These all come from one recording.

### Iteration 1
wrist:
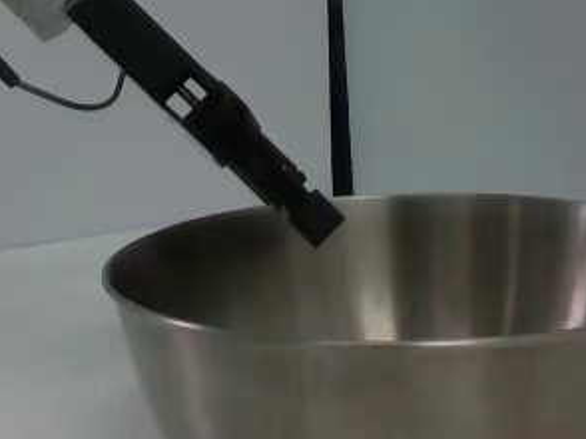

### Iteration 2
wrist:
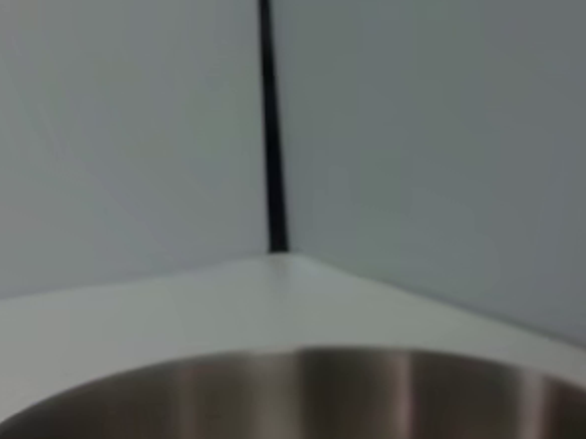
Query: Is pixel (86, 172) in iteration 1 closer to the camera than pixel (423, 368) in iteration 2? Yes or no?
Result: No
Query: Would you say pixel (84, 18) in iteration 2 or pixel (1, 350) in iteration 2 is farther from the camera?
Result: Pixel (84, 18) in iteration 2
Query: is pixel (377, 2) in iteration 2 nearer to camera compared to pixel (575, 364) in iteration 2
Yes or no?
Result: No
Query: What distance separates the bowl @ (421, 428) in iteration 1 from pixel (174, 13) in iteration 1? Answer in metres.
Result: 0.624 metres
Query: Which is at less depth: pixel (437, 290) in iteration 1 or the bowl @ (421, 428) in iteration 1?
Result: The bowl @ (421, 428) in iteration 1
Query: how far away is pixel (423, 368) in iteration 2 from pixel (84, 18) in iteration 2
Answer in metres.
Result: 0.560 metres
